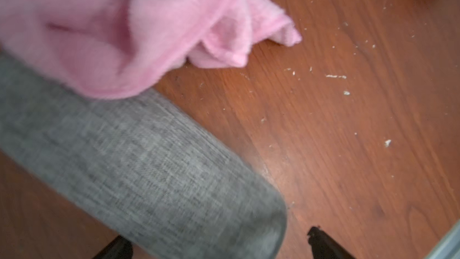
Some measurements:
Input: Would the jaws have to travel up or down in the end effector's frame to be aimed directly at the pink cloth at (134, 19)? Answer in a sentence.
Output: You'd move up.
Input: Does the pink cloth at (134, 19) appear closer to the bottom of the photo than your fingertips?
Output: No.
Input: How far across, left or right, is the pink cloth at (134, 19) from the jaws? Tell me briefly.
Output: Close to 35 mm left.
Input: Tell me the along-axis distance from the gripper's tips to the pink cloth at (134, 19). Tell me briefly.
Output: 19 mm in the pointing direction.
